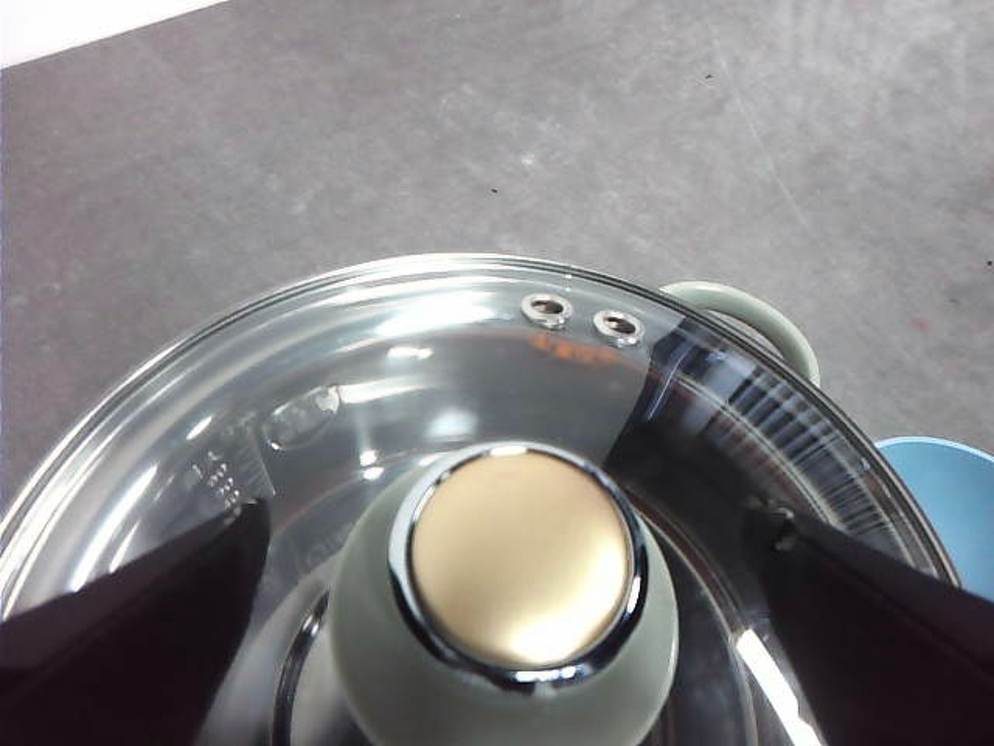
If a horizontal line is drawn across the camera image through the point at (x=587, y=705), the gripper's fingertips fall above it.
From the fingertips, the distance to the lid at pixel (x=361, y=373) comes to 98 mm.
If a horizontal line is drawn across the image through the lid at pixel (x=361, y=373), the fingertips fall below it.
